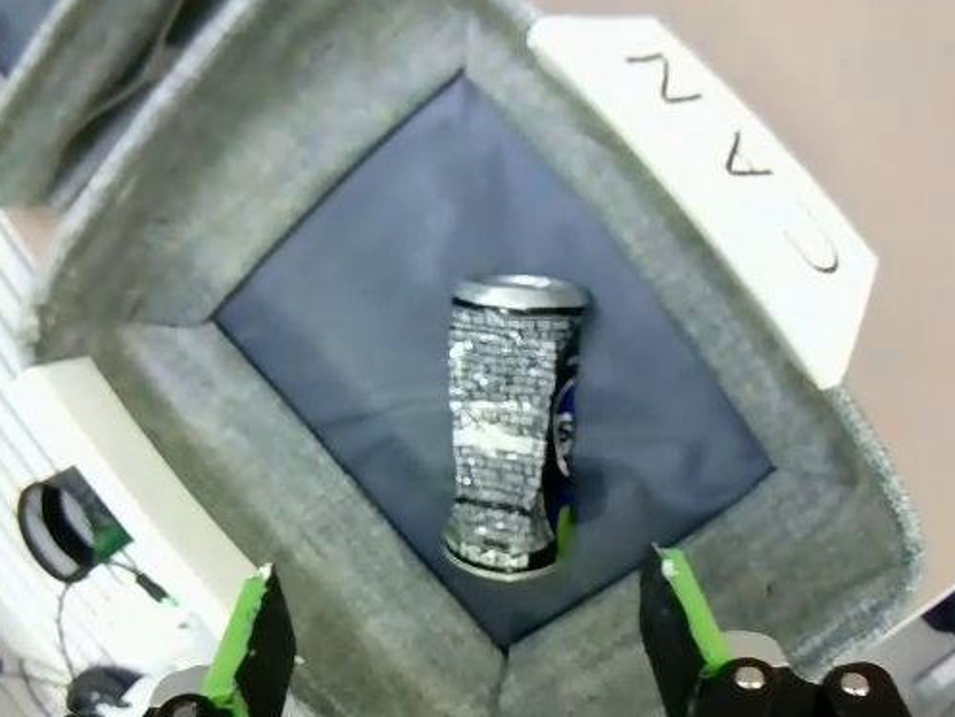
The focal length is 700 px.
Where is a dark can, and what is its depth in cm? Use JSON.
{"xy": [515, 327], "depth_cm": 24.1}
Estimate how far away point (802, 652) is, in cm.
20.5
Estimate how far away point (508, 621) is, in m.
0.327
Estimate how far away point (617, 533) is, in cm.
30.1
